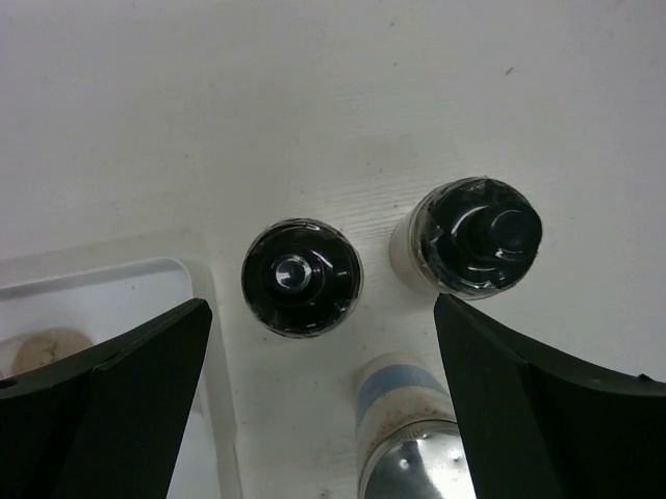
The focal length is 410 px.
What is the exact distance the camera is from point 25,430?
6.2 cm

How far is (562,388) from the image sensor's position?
0.066 m

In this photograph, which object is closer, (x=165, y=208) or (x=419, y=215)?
(x=419, y=215)

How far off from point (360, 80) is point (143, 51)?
6.83 inches

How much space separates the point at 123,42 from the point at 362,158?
212mm

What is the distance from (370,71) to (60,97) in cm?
24.5

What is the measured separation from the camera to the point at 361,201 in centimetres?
30.7

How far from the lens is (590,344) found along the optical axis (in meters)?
0.295

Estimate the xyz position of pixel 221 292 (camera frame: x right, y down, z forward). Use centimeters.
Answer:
(-8.5, 2.9, 30.5)

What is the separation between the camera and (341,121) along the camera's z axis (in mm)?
312

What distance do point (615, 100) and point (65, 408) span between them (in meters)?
0.380

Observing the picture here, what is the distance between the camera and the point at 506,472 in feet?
0.288

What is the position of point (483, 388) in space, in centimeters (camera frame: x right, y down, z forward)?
(3.7, 3.3, 10.1)

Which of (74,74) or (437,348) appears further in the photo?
(74,74)

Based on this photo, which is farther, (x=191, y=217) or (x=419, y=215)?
(x=191, y=217)

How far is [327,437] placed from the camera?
0.971 feet

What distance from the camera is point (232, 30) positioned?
31.9 cm

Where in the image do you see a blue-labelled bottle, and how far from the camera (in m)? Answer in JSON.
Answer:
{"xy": [406, 437], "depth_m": 0.152}
